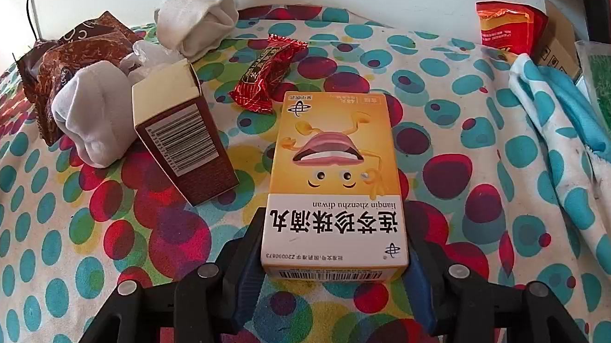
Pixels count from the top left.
Work out how far the box at (335, 211) is from the camera's viewpoint. (in inches) Roughly 3.9 inches from the viewpoint.
how far is the box at (335, 211) from the red candy at (253, 92) in real life
(in inches) It's about 3.8 inches.
Would you say the box at (335, 211) is wider than 1 inch? yes
What depth would a depth sensor at the camera report for the red candy at (253, 92)? (in inches) 6.5 inches or so.
